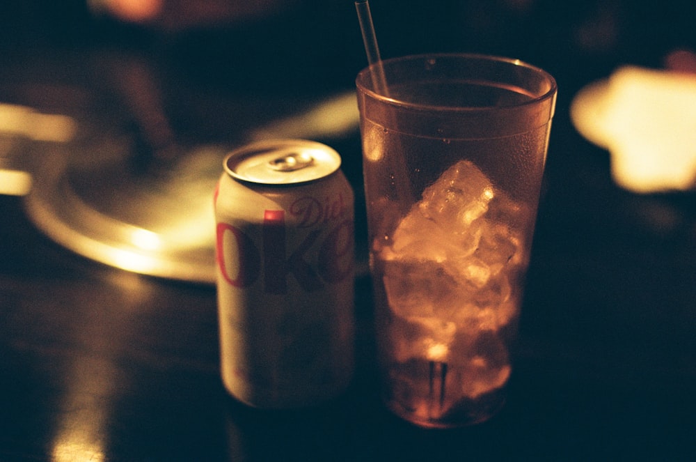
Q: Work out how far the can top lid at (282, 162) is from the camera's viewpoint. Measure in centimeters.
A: Roughly 52.5 cm from the viewpoint.
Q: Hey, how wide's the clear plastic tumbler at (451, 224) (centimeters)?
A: Maybe 7.5 cm.
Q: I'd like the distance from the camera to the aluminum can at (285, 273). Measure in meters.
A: 0.504 m, roughly.
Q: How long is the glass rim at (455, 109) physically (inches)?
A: About 3.5 in.
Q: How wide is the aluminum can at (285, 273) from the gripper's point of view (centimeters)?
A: I'd put it at 6.2 cm.
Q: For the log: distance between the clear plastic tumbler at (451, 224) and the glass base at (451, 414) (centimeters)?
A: Around 9.4 cm, point to point.
